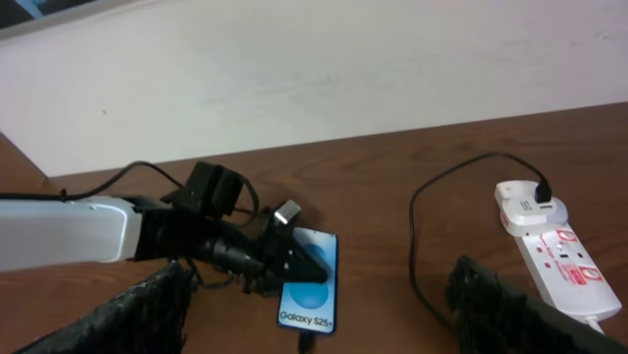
please estimate depth for the phone at (308, 298)
I need it in millimetres.
It's about 433 millimetres away.
wrist cam: the phone at (308, 298) above or below the jaws' center line, how far
I need it in millimetres.
About 260 millimetres down.
